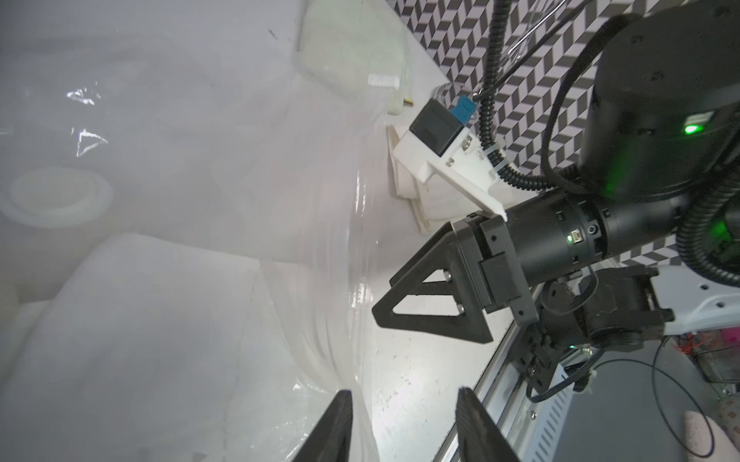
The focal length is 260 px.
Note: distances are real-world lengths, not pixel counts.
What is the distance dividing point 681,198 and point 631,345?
200 mm

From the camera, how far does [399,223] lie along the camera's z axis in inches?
14.30

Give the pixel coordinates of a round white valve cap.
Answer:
[59, 196]

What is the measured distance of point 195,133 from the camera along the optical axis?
28.2 cm

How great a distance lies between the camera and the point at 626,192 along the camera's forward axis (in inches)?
5.50

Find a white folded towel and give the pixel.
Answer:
(445,202)

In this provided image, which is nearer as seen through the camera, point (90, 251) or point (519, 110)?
point (90, 251)

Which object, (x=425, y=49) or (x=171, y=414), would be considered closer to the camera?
(x=171, y=414)

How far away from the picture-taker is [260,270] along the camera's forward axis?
0.859 ft

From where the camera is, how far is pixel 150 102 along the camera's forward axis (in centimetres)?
27.4

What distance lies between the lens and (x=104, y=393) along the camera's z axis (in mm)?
188

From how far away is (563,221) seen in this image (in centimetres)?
15.9

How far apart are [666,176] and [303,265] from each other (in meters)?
0.280

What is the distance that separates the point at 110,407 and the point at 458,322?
10.05 inches

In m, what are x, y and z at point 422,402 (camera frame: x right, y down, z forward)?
(0.043, 0.169, 0.288)

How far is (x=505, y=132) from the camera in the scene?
570 millimetres

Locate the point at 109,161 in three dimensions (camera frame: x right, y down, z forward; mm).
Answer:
(-254, -68, 239)

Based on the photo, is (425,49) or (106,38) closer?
(106,38)

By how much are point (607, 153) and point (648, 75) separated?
0.111ft
